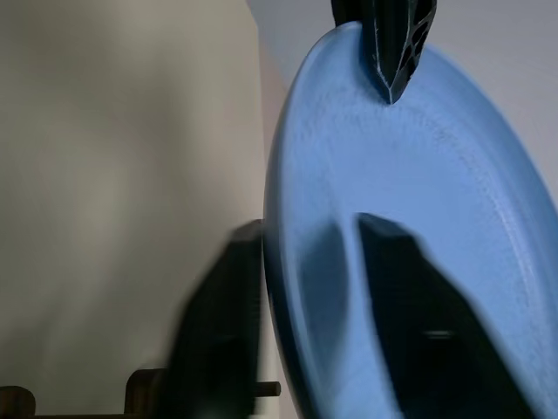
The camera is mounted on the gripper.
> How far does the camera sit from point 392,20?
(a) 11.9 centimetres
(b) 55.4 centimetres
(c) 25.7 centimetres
a
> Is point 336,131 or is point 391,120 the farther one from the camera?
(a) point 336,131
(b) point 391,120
b
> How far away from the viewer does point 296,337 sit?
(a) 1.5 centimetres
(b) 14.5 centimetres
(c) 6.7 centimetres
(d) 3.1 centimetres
c
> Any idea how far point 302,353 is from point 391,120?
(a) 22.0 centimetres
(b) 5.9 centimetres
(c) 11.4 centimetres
c
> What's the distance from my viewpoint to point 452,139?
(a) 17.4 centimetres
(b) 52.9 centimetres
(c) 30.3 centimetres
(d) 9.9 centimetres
a
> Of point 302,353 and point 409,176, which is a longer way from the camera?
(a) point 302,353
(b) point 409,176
b
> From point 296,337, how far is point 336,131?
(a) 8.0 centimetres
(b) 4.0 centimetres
a
